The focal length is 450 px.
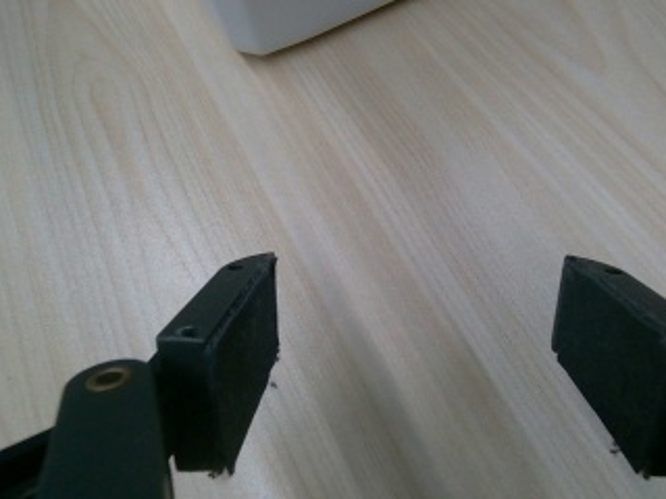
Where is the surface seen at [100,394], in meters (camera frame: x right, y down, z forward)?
(-0.031, 0.020, 0.064)

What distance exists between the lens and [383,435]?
0.126 meters

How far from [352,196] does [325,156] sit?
0.019 m

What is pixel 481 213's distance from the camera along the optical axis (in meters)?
0.147

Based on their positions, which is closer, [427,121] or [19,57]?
[427,121]

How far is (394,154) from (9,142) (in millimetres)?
140

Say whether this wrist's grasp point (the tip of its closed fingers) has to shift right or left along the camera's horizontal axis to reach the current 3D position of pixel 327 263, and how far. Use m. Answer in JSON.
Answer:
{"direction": "left", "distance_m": 0.020}

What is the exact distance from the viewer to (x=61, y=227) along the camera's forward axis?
159 mm

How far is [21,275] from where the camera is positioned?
0.506 ft

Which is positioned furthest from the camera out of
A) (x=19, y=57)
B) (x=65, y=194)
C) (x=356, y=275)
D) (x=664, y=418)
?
(x=19, y=57)

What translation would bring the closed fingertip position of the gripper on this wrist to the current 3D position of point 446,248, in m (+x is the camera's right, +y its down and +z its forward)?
(0.018, -0.007, 0.033)

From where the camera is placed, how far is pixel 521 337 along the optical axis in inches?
5.17

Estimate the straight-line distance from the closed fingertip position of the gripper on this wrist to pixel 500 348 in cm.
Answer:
4.4

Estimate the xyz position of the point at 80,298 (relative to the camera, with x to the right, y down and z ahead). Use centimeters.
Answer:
(-7.9, 1.5, 14.9)

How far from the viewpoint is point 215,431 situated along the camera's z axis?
0.070m

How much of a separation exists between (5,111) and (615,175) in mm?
223

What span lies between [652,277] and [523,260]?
0.041m

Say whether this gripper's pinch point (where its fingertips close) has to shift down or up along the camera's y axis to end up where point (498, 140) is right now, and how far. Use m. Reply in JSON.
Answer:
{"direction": "up", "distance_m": 0.045}

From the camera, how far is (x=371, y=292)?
0.462 ft

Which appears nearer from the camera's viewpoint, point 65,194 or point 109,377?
point 109,377

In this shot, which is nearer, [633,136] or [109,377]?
[109,377]

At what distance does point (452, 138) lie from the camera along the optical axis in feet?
0.520

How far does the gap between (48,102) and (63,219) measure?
0.170 feet

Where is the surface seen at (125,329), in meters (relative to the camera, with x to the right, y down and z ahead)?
(-0.063, 0.025, 0.144)

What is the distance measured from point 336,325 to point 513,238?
0.209 feet

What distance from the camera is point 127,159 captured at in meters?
0.167

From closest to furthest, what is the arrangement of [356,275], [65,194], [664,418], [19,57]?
[664,418], [356,275], [65,194], [19,57]
